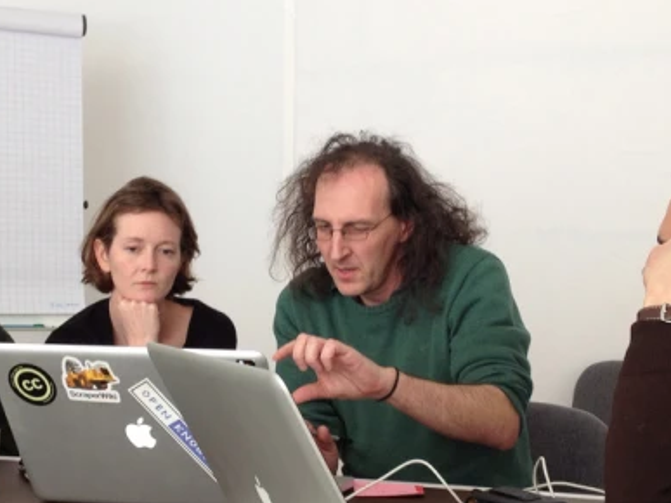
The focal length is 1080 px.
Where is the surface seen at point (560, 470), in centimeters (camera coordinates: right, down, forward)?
(46, 45, 221)

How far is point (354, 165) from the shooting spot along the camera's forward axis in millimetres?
2323

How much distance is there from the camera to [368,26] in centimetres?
370

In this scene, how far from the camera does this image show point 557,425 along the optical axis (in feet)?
7.40

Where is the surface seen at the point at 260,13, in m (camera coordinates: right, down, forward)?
(-0.26, -0.82, 3.78)

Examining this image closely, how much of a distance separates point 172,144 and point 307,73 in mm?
532

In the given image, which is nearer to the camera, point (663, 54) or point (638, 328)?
point (638, 328)

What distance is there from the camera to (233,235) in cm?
376

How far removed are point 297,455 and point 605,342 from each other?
289 cm

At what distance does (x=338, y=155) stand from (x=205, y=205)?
56.7 inches

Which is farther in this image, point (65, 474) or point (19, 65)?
point (19, 65)

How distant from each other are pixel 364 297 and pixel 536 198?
1404mm

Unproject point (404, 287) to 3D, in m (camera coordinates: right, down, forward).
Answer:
(0.15, 0.08, 2.29)

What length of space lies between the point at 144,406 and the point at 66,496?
216 mm

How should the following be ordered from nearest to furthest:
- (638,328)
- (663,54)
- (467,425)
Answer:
(638,328)
(467,425)
(663,54)

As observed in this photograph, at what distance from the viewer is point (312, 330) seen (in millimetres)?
2361

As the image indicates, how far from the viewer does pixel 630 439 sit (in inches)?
51.6

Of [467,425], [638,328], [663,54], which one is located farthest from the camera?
[663,54]

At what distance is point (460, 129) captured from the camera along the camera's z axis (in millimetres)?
3616

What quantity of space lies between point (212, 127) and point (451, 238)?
1.65m

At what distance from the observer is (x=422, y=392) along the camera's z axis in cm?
183

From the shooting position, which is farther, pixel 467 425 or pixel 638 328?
pixel 467 425

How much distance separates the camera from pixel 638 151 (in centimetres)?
351
